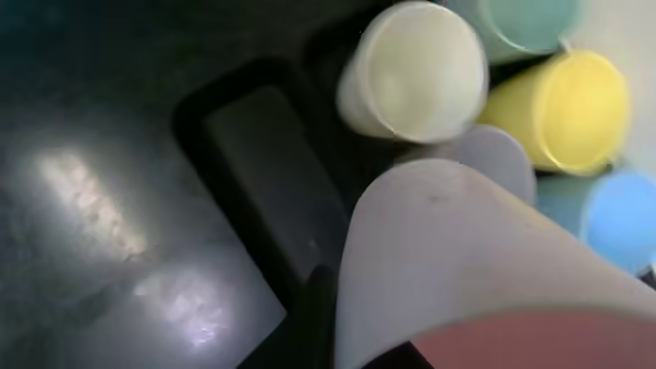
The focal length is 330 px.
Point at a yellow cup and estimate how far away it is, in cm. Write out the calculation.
Pixel: (559, 107)
Edge pixels: (521, 73), (618, 150)
Apparent size = √((618 - 521)² + (150 - 73)²) = 124 px
Real size ≈ 9.1 cm
Distance = focal length × real size / apparent size = 330 × 9.1 / 124 = 24.2 cm
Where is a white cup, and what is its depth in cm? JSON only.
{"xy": [413, 83], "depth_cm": 19.9}
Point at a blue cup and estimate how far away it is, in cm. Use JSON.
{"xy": [602, 208], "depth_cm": 24.4}
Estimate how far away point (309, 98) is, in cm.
26.4
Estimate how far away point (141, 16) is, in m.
0.23
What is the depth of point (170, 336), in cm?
24.0
